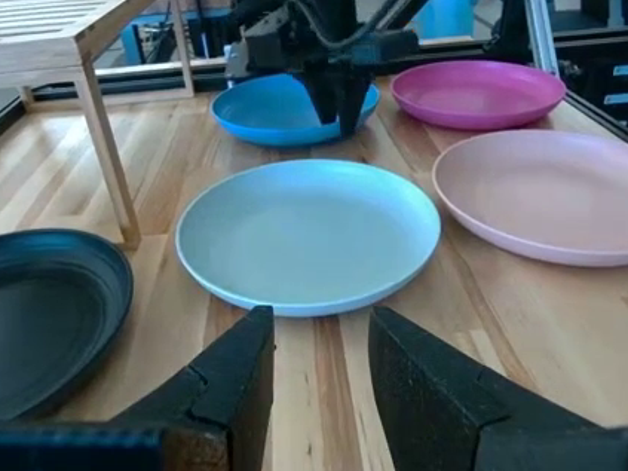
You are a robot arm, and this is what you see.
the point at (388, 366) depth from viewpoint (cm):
9.1
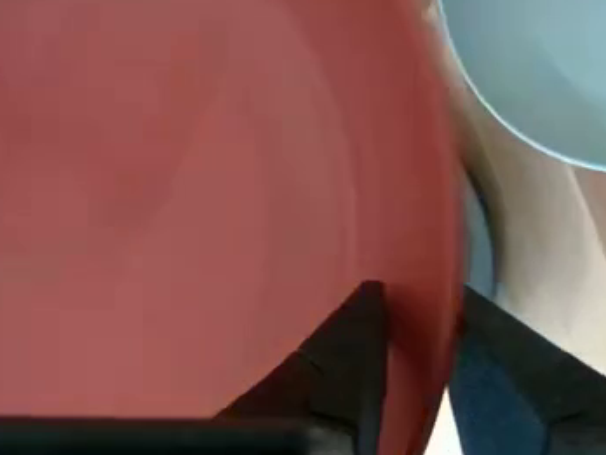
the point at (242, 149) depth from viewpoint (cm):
13.0
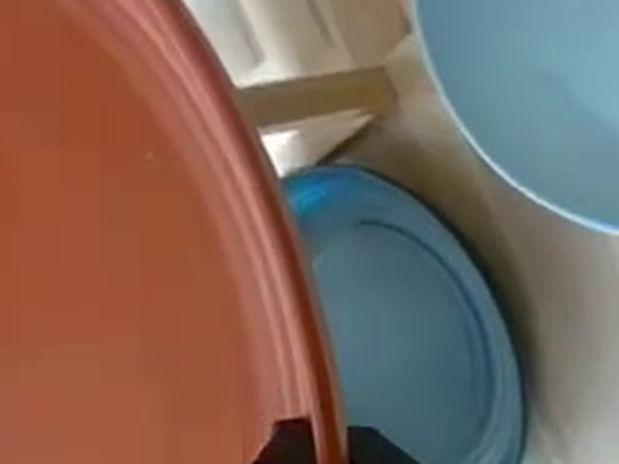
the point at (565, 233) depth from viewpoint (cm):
33.0
